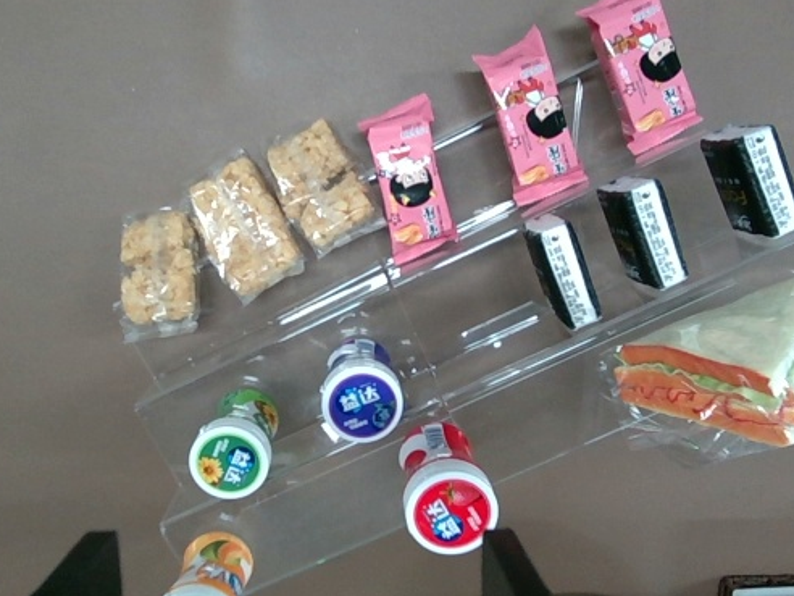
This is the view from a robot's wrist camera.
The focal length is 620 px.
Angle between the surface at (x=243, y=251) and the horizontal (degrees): 22
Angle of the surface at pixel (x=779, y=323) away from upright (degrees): 15
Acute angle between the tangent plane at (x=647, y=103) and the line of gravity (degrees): 88
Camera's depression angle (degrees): 79
